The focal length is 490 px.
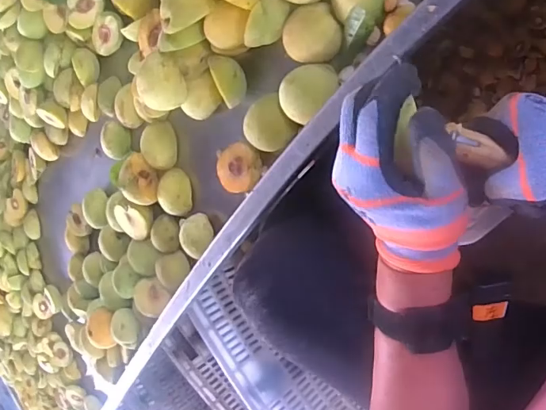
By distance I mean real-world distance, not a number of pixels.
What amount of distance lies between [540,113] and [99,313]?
0.72 metres

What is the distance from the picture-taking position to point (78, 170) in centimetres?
82.0

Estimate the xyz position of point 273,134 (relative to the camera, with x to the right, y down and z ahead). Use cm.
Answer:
(-0.1, -6.8, 47.9)

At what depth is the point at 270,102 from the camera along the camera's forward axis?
47.3cm

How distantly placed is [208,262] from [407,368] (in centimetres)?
28.0

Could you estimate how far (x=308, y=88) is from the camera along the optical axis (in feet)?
1.43

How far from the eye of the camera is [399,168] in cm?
28.3

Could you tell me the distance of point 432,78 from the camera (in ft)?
2.45

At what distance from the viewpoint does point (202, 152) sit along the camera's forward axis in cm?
60.1

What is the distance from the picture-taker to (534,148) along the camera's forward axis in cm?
24.8

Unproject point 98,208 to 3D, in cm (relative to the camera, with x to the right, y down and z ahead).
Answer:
(-28.6, 0.5, 75.2)

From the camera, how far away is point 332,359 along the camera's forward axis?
40.7cm

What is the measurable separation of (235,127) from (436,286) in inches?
11.98

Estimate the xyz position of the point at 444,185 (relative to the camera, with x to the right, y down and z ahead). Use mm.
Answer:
(99, -11, 269)

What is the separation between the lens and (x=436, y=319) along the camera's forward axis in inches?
12.68
